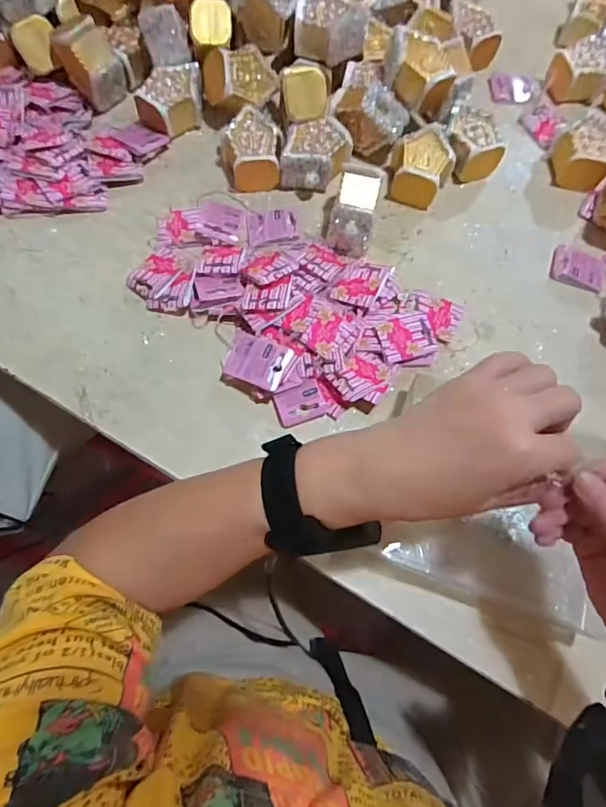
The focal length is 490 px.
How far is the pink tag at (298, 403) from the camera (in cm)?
48.3
